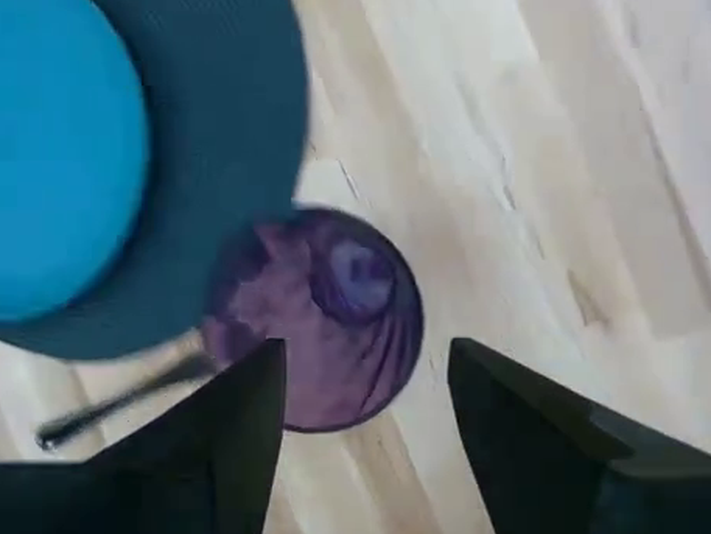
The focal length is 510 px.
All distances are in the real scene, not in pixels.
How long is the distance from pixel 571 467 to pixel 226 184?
324 mm

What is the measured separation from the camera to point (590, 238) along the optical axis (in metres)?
0.332

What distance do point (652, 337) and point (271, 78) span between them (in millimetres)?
302

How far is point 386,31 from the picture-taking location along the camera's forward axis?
0.337 m

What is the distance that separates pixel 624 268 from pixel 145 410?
1.157ft

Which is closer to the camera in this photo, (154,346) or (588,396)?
(588,396)

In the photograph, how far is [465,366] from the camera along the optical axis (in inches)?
3.84

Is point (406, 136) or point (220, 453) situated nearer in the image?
point (220, 453)

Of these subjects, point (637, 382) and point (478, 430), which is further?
point (637, 382)

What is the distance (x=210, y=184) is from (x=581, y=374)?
0.282m

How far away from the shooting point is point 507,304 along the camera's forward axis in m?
0.341

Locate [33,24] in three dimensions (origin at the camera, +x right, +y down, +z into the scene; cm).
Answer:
(-23.9, -18.0, 35.6)

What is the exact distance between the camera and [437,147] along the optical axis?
33.9 centimetres

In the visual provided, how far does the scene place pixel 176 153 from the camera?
35.8cm

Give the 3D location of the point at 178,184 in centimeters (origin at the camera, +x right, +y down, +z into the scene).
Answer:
(-12.9, -6.0, 35.9)

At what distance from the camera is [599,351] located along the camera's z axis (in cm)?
33.6

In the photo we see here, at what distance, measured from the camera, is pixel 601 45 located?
323 millimetres
